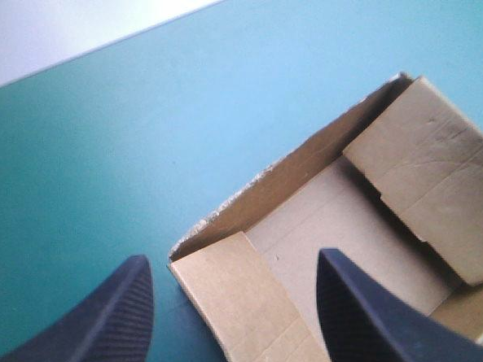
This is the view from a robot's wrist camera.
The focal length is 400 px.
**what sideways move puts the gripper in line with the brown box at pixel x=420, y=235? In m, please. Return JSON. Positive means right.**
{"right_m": 0.18}

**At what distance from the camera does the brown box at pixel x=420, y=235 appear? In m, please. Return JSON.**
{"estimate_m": 0.39}

